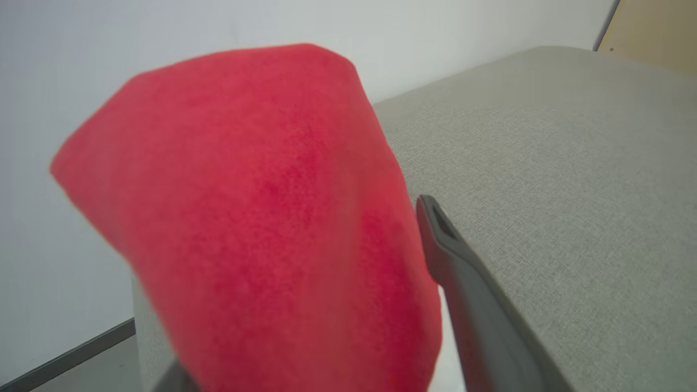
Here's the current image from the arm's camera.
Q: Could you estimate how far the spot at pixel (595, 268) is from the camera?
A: The camera sees the spot at pixel (595, 268) at a depth of 20.2 centimeters.
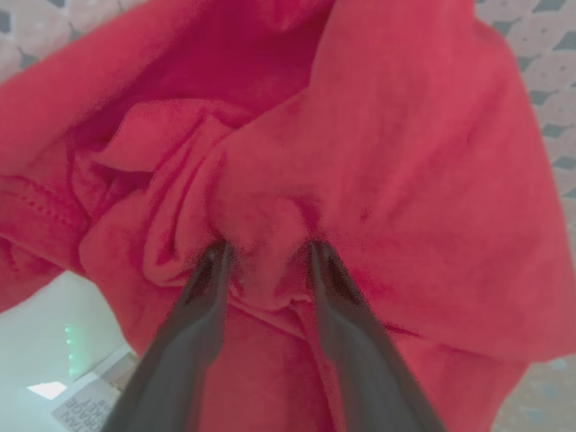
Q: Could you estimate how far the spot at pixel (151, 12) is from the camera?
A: The camera sees the spot at pixel (151, 12) at a depth of 8.3 centimeters.
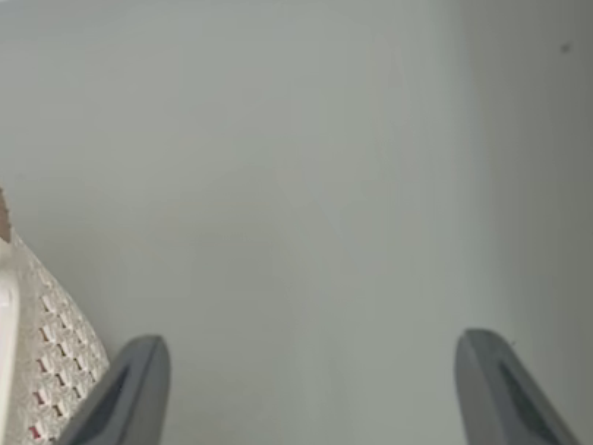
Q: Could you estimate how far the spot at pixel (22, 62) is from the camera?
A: The camera sees the spot at pixel (22, 62) at a depth of 48.6 centimeters.
